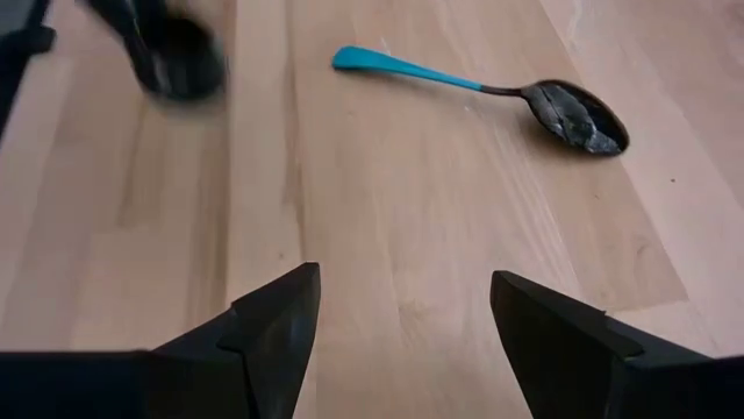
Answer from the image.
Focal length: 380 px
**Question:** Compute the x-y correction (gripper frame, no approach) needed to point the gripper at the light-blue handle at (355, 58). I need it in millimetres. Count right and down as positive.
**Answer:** [-25, -63]

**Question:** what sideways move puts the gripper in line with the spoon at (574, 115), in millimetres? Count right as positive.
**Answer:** +104

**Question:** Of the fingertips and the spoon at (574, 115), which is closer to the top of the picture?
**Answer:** the spoon at (574, 115)

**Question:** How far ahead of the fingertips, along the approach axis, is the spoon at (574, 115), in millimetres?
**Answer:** 124

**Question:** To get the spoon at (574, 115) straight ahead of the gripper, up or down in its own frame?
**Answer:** up

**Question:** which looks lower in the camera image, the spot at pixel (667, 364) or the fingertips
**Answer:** the spot at pixel (667, 364)

